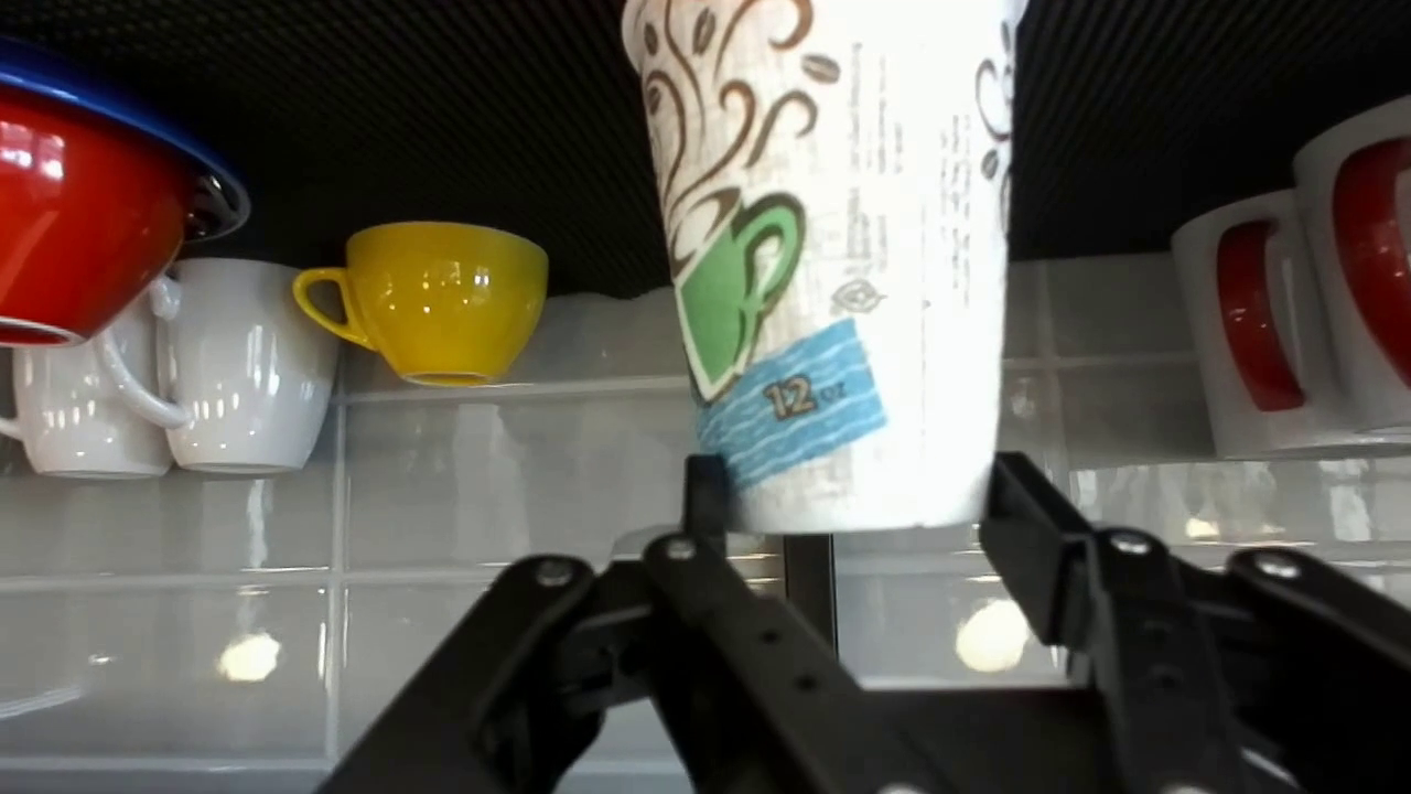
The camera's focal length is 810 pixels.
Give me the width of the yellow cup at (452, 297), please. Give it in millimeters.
73 mm

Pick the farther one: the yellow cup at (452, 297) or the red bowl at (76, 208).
The yellow cup

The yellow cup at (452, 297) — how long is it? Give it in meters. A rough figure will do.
0.11 m

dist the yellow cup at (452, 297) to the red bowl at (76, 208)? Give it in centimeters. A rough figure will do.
15 cm

